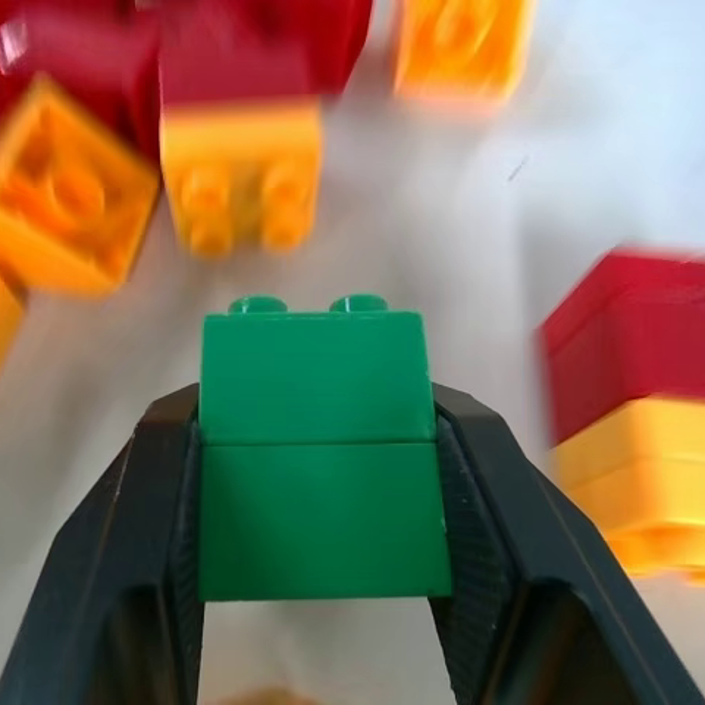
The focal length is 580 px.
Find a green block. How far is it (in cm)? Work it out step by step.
Location: (304, 522)
Edges: (322, 445), (325, 597)
Size in the image = √((325 − 322)² + (597 − 445)²) = 152 px
True size ≈ 1.9 cm
Depth = focal length × true size / size in the image = 580 × 1.9 / 152 = 7.2 cm
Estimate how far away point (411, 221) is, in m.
0.14
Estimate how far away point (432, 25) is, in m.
0.14
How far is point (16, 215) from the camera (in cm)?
11.2
